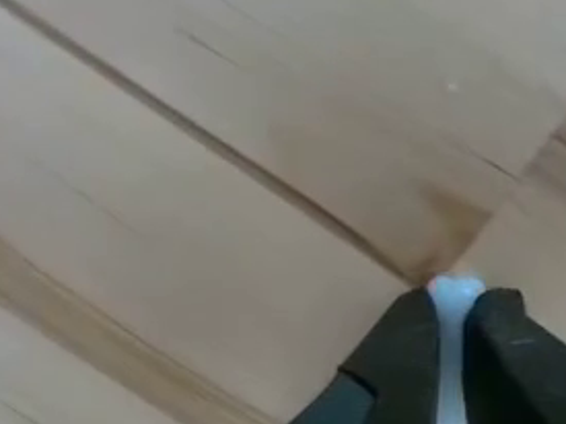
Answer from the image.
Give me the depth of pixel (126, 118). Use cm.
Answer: Roughly 11.0 cm
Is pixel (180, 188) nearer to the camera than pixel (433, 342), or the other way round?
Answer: Pixel (433, 342)
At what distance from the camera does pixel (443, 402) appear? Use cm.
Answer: Roughly 10.6 cm
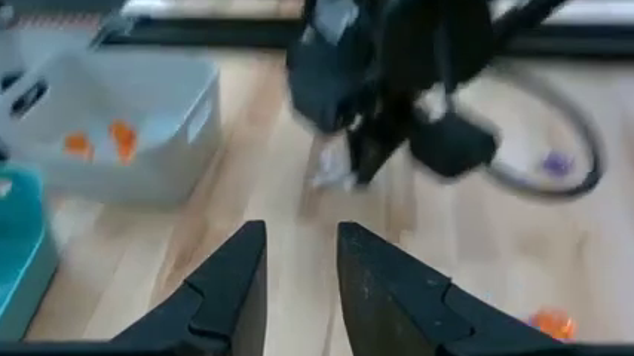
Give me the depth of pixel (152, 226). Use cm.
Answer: Roughly 40.8 cm
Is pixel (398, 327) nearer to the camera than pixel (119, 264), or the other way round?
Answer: Pixel (398, 327)
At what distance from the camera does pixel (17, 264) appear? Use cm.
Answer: Roughly 37.3 cm
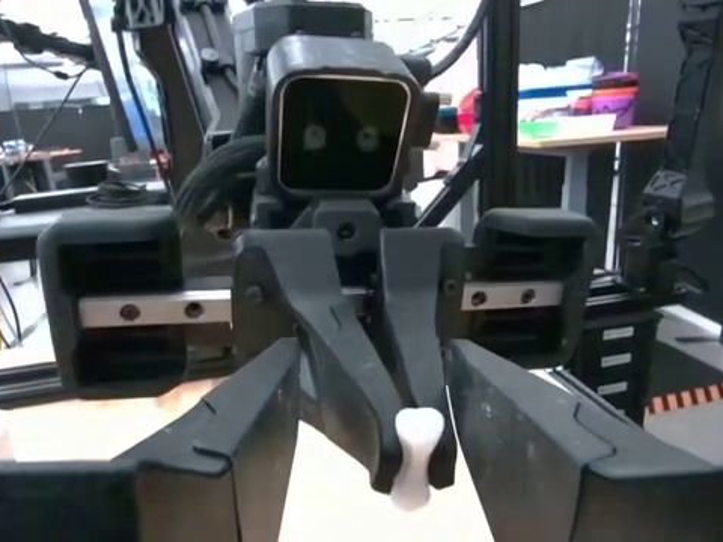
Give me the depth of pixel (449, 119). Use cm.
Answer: Roughly 269.8 cm
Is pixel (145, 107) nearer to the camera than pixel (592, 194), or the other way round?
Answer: Pixel (145, 107)
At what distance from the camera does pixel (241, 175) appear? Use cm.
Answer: Roughly 25.2 cm
